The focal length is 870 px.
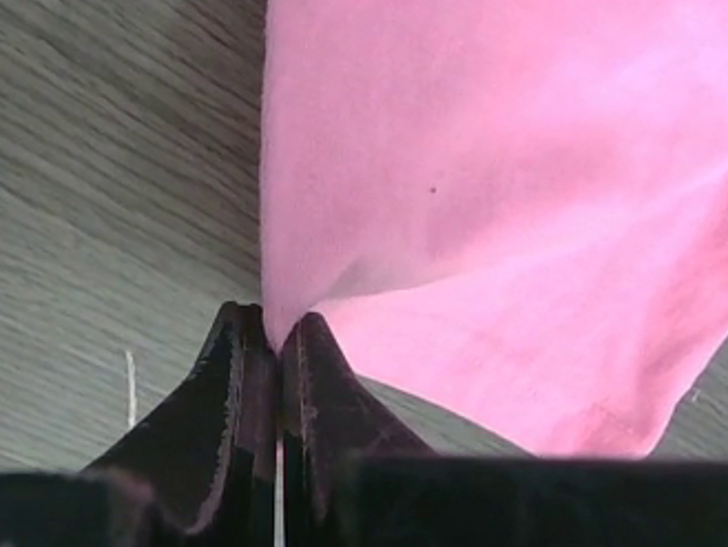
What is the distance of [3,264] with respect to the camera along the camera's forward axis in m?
0.177

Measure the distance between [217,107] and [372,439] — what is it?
110mm

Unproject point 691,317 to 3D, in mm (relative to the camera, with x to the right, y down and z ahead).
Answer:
(89, 12, 247)

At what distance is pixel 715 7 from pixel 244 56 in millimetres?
117

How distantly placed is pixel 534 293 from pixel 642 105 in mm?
53

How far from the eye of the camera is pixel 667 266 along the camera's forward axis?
0.238m

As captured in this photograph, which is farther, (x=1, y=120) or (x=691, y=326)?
(x=691, y=326)

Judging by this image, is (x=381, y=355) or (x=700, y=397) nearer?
(x=381, y=355)

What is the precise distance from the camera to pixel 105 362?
0.195 m

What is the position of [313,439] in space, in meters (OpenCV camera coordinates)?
(-0.005, 0.016, 0.088)

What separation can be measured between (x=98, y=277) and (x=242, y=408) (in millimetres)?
101

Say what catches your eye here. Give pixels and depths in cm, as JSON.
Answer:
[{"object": "pink t-shirt", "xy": [536, 85], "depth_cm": 20.0}]

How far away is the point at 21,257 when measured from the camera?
17.8 cm

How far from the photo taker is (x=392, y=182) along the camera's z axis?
0.640 feet

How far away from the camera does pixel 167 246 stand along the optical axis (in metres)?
0.189

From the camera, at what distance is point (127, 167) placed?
17.9cm

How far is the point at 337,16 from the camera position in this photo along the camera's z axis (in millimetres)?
178

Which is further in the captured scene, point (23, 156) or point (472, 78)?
point (472, 78)
